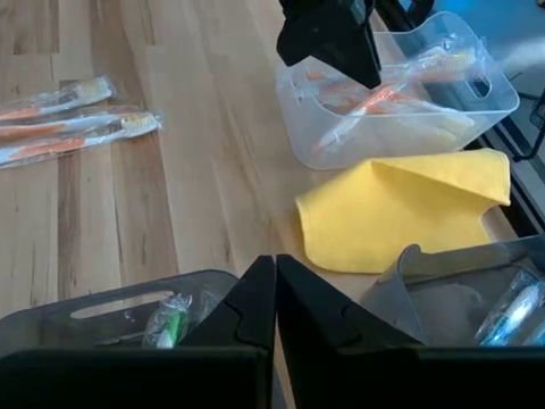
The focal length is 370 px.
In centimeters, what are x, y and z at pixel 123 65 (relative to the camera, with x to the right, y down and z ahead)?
(-15.8, -14.6, 37.4)

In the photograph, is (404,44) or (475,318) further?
(404,44)

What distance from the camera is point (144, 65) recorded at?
1.248 ft

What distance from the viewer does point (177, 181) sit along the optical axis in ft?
1.05

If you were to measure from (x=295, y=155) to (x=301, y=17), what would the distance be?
0.488ft

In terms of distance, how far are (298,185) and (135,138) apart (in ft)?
0.52

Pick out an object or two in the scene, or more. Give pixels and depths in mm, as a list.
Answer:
- dark bin (101, 324): 200 mm
- green toothbrush (172, 324): 196 mm

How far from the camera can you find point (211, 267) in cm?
28.7

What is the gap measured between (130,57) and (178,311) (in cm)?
30.2

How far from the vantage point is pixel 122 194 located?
0.30 meters

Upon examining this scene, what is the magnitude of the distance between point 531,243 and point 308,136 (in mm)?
211

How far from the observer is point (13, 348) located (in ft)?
0.55

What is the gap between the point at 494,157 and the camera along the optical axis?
1.181ft

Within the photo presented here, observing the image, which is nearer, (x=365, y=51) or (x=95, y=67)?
(x=365, y=51)

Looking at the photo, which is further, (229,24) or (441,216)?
(229,24)

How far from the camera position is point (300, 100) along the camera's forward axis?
0.35m

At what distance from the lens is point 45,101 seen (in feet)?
1.08

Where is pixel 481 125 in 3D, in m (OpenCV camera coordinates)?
(0.196, -0.074, 0.360)
